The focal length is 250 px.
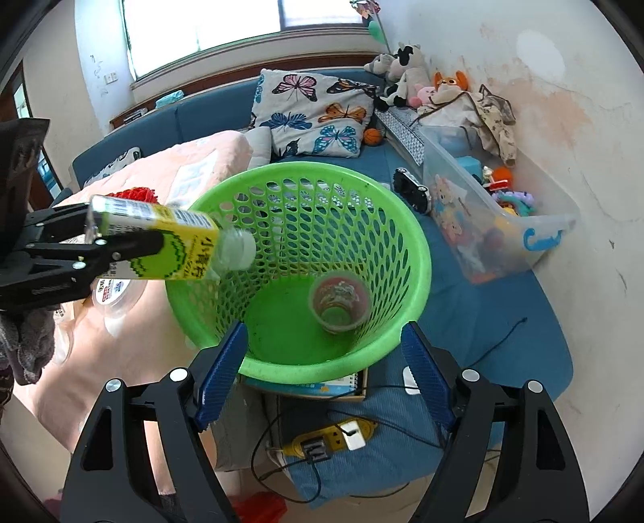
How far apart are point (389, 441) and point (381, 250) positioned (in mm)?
345

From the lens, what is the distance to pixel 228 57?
1316 mm

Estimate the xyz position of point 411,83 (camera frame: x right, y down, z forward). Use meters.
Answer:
(0.388, -0.782, 0.846)

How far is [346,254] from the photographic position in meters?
0.38

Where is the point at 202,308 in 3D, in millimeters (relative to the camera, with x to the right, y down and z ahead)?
(-128, 52, 234)

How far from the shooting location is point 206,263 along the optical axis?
18.4 centimetres

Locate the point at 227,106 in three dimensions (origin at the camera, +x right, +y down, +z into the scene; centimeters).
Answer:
(-51.0, -80.1, 105.3)

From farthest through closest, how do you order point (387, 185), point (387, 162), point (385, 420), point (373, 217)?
point (387, 162) > point (387, 185) > point (385, 420) > point (373, 217)

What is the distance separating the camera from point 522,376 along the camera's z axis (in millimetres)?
372

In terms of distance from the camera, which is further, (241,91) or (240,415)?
(241,91)

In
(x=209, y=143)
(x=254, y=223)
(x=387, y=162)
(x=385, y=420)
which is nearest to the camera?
(x=254, y=223)

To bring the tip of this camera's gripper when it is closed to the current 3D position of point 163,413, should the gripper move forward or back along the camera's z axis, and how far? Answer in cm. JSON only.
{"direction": "back", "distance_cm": 8.0}

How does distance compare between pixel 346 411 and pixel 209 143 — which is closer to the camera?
pixel 346 411

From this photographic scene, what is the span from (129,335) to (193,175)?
321 mm

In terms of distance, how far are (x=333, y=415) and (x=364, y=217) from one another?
0.35m

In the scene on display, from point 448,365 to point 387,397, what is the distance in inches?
15.66

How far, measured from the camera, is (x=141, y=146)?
1086 mm

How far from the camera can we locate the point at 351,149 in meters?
0.99

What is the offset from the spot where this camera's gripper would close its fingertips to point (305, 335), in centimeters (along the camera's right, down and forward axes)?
(-3.1, 8.2, 24.3)

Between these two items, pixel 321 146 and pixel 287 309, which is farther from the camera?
pixel 321 146

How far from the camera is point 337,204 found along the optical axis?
0.38 meters

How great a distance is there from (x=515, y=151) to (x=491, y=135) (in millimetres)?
91

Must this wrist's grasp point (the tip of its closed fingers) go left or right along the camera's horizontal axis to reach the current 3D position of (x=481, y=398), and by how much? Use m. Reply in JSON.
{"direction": "right", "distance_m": 0.047}

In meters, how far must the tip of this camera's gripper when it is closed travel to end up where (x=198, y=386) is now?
0.08

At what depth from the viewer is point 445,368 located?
0.248ft

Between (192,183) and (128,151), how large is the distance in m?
1.30

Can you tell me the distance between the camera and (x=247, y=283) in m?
0.39
